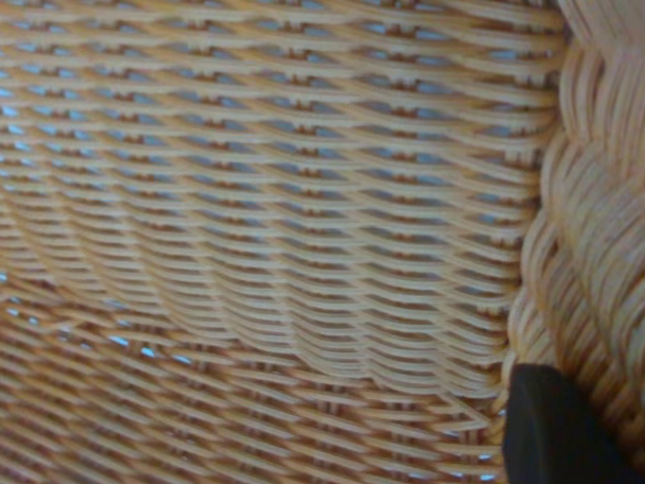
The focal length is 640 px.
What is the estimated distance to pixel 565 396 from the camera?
4.30 inches

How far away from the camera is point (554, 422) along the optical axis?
0.101 metres

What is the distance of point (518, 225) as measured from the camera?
16.0 cm

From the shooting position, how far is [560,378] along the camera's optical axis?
4.59 inches

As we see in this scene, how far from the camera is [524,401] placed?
113mm

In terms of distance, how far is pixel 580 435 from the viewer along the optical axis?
97 mm

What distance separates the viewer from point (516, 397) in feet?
0.391

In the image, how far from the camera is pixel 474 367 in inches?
7.75

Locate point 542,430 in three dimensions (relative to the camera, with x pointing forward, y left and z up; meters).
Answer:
(0.100, -0.034, -0.029)

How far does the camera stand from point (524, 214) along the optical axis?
15.7 centimetres
